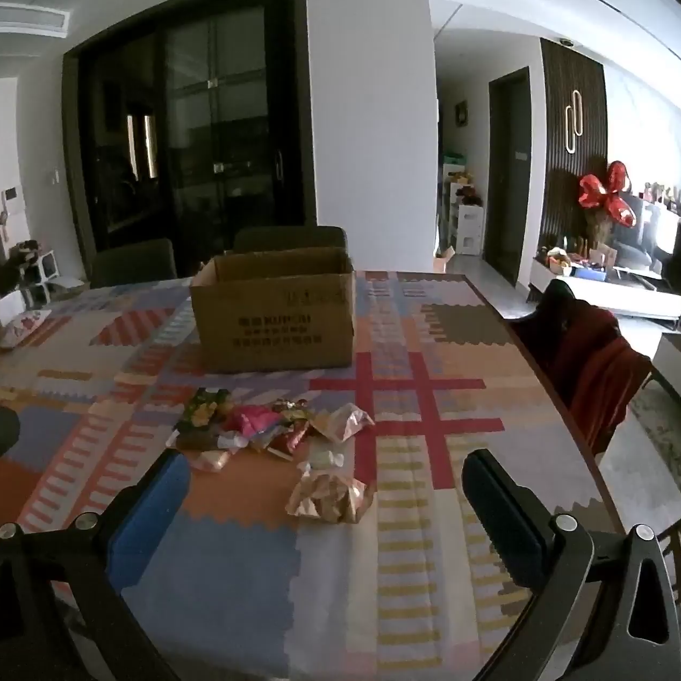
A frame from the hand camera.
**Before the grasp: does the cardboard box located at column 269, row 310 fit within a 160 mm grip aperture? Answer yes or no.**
No.

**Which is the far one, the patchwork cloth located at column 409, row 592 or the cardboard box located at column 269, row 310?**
The cardboard box.

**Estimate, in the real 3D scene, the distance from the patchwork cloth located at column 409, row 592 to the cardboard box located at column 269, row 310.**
38 cm.

